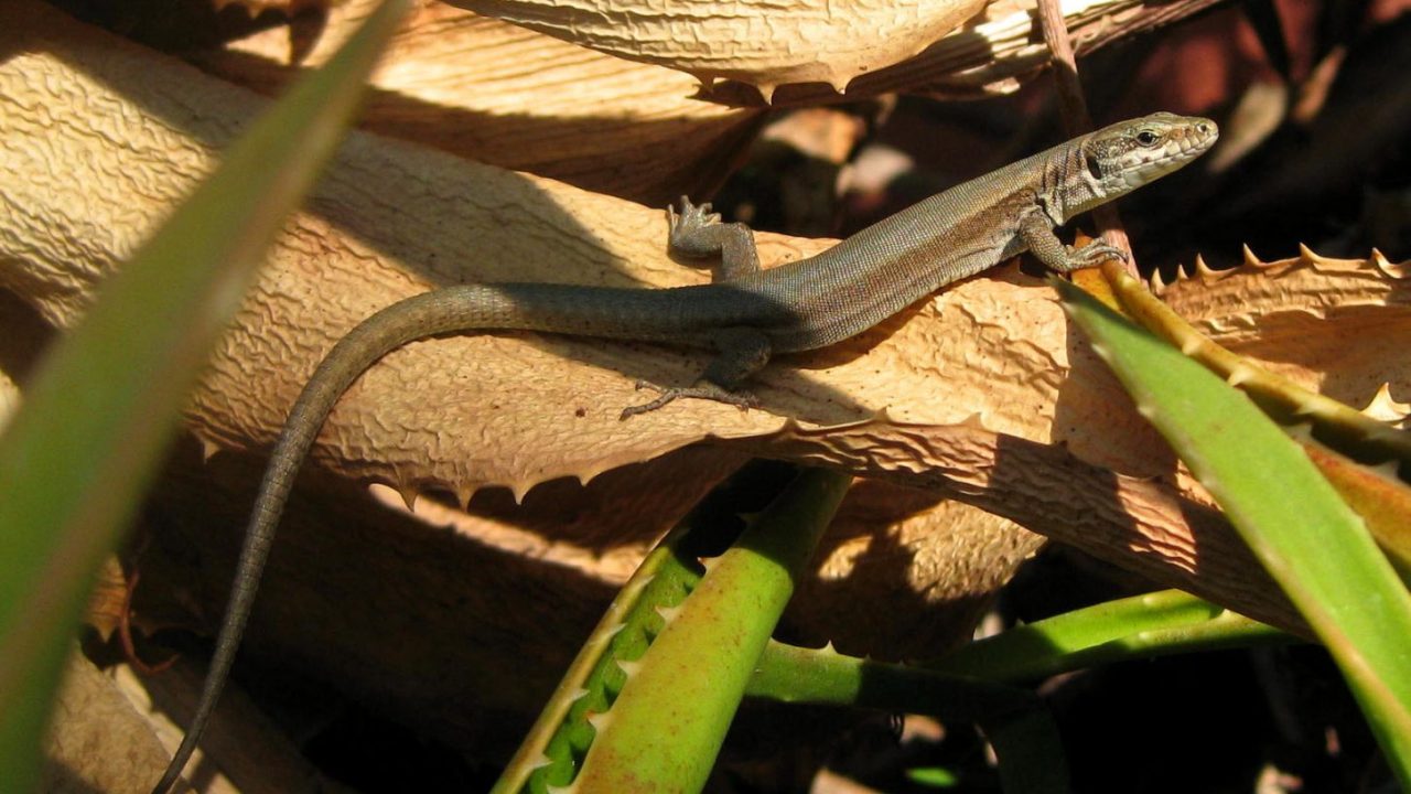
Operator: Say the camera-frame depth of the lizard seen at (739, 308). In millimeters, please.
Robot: The depth is 188 millimeters.
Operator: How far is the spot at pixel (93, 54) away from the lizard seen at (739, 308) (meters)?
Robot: About 0.077 meters.
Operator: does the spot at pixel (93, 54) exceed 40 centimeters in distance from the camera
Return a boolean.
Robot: false
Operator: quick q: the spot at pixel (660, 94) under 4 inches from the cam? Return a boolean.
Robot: false
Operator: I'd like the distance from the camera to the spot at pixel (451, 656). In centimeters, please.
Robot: Somewhere near 17.9 centimeters.
